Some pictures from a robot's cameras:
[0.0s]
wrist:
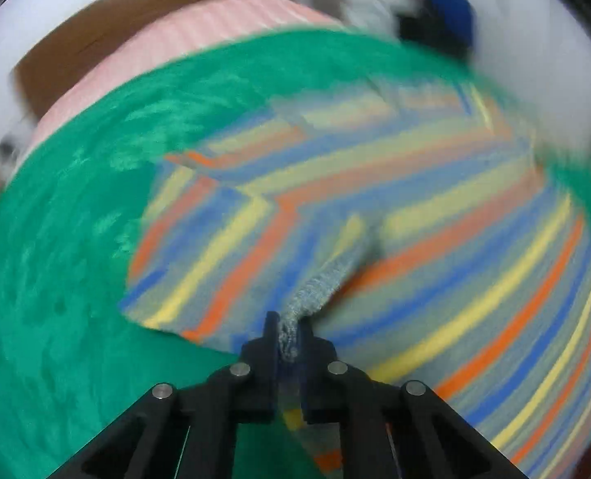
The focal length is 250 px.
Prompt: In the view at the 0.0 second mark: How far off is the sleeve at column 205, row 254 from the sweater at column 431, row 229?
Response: About 0.142 m, straight-line.

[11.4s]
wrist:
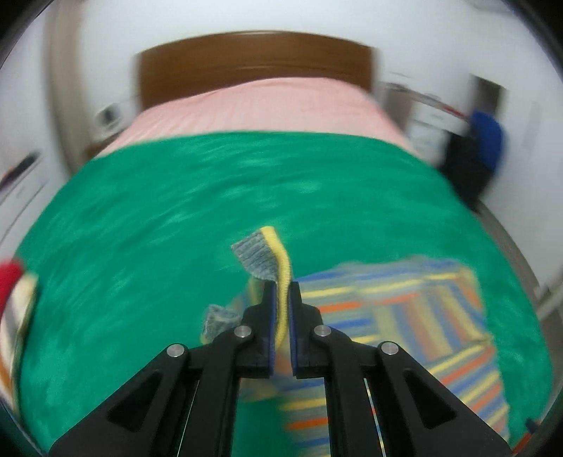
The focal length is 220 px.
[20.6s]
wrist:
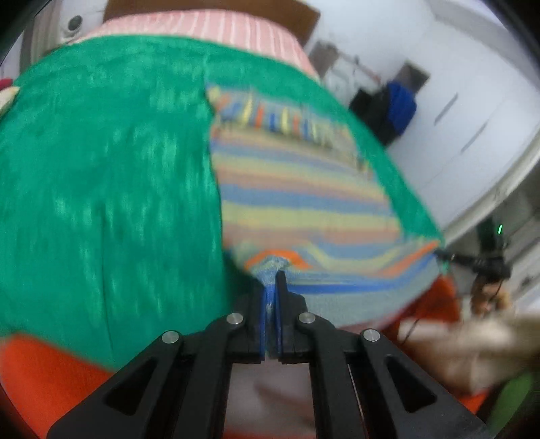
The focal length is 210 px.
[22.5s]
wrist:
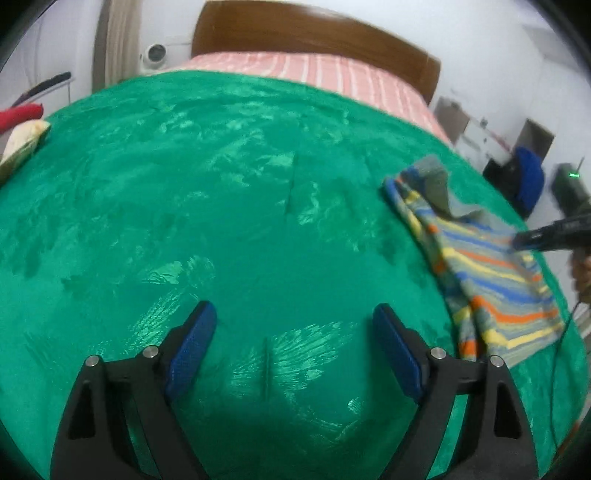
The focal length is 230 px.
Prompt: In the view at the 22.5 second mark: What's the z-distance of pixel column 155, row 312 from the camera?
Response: I'd estimate 0.089 m.

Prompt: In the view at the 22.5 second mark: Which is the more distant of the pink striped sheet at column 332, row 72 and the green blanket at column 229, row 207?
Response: The pink striped sheet is further.

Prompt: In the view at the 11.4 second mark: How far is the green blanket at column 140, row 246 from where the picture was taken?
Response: Looks like 0.353 m.

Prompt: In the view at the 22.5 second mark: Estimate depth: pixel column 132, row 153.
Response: 0.162 m.

